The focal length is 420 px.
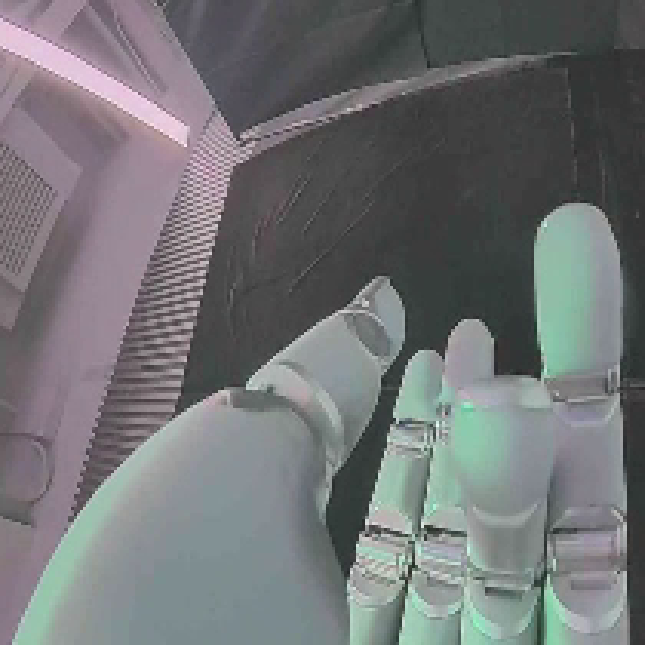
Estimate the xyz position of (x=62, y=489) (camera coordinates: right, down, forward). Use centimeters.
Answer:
(-97.2, 44.9, 131.3)

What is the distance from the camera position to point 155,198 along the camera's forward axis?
5.820ft

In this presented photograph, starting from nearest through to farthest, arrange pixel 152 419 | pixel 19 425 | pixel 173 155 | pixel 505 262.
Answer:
pixel 505 262
pixel 152 419
pixel 19 425
pixel 173 155

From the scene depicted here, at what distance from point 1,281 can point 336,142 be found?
1.413m

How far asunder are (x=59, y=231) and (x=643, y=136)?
2.155 metres

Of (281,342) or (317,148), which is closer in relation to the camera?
(281,342)

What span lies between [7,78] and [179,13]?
72.1 centimetres

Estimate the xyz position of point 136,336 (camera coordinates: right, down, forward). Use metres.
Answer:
(-0.640, 0.016, 1.375)

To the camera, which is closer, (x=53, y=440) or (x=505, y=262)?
(x=505, y=262)

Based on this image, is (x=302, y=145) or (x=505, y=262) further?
(x=302, y=145)

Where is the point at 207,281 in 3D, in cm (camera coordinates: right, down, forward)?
(-35.3, -11.1, 128.1)

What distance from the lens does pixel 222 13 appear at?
1177 mm

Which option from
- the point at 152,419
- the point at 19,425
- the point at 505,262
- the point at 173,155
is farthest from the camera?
the point at 173,155

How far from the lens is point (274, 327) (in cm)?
105.0

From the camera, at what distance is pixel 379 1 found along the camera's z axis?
3.560 ft

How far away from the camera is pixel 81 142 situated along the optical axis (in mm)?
1909

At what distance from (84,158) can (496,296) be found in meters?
2.001

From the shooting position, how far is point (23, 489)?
1.359 meters

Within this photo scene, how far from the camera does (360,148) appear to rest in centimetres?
119.8

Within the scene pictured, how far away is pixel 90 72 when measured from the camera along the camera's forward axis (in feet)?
4.546

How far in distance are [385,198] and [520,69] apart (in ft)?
1.706

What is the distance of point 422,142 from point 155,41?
1843mm

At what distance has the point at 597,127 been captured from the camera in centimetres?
88.7
